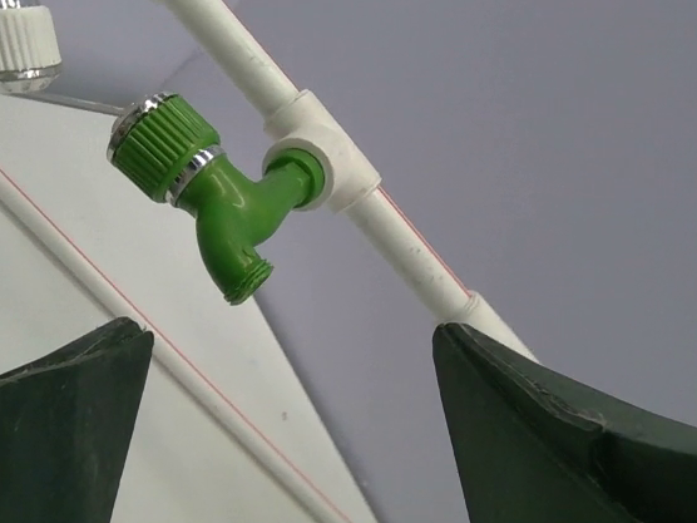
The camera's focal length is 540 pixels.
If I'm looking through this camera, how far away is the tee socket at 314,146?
25.5 centimetres
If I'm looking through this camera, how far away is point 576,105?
62.4 centimetres
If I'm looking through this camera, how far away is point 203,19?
26.8 centimetres
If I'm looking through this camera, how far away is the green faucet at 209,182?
19.8 centimetres
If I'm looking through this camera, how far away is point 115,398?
11.5 centimetres
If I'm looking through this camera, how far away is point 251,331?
78.8 centimetres
